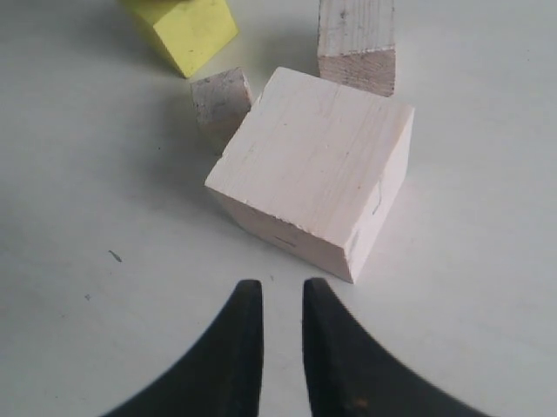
10 centimetres — is the point at 554,172 closer than that to the camera?
A: No B: Yes
A: No
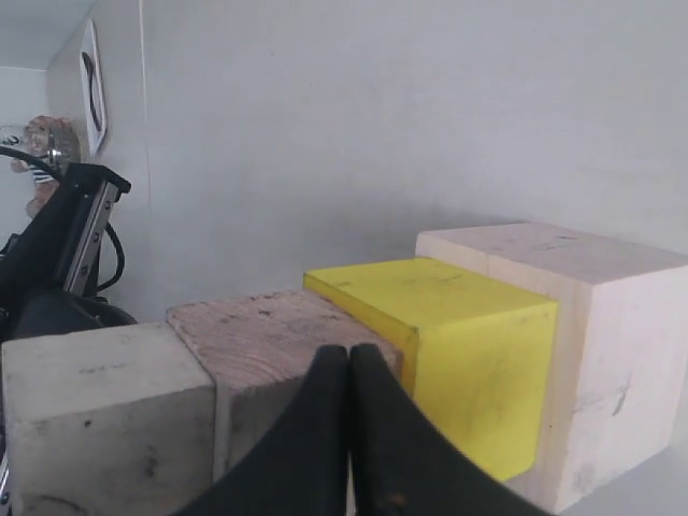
100 centimetres — is the point at 274,233 closer than that to the camera?
A: Yes B: No
A: Yes
